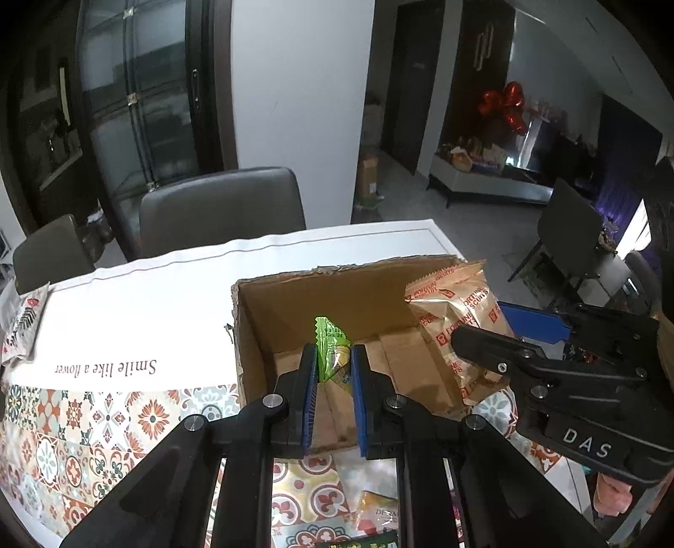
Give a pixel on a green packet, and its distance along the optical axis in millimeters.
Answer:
(331, 350), 114 millimeters

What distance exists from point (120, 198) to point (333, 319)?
4.912 ft

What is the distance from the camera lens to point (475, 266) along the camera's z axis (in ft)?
0.478

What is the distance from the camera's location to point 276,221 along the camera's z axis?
1.732 feet

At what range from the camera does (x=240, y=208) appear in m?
0.498

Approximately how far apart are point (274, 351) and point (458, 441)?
277mm

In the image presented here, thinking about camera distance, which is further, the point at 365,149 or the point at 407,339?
the point at 365,149

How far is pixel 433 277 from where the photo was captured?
0.146 m

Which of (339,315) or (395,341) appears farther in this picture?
(395,341)

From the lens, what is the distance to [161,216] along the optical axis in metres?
0.450

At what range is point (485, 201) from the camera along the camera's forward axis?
214.8 centimetres

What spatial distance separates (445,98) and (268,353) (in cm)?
245.4

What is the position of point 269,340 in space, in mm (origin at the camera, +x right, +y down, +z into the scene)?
(-76, 63, 292)

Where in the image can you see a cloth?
(105, 367)

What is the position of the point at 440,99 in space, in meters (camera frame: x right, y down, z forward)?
(0.969, -1.696, 1.752)

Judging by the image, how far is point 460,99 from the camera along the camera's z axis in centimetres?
163.0

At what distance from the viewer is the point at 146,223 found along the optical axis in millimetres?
442

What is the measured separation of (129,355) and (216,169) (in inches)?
42.54

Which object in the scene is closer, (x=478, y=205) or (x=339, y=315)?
(x=339, y=315)
